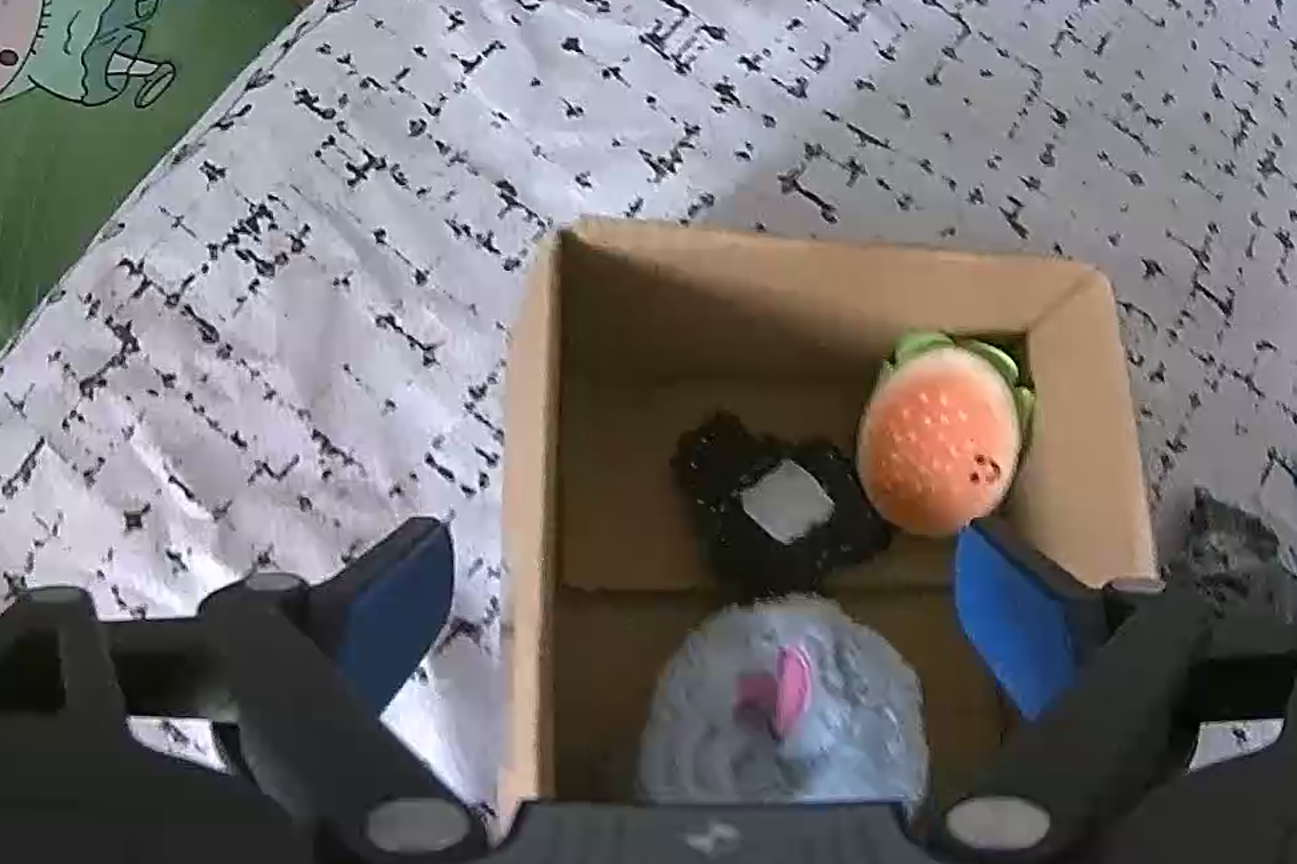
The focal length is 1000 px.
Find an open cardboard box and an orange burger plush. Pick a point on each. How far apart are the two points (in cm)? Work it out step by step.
Open cardboard box: pixel (533, 423), depth ≈ 23.1 cm
Orange burger plush: pixel (940, 450), depth ≈ 29.3 cm
Offset across the image ≈ 11.3 cm
Depth offset = 29.3 - 23.1 = 6.2 cm
Straight-line distance = √(offset across the image² + depth offset²) = √(11.3² + 6.2²) = 12.9 cm
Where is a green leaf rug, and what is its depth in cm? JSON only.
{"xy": [0, 154], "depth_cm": 78.9}
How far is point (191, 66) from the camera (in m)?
0.864
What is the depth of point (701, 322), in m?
0.288
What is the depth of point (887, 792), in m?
0.226
